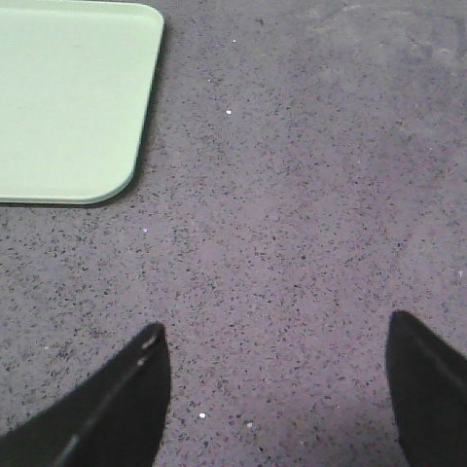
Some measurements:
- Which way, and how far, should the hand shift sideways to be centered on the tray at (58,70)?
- Left by 20.6 cm
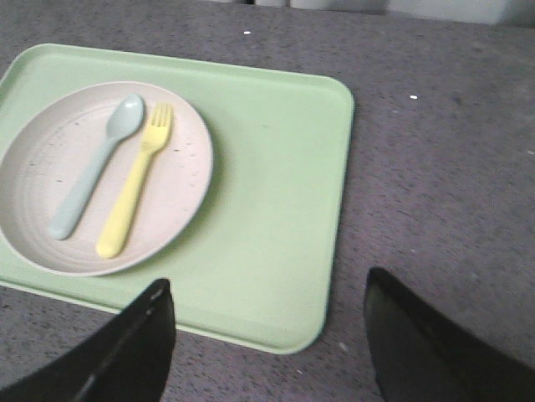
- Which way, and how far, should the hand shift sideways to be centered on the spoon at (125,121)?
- Left by 14.5 cm
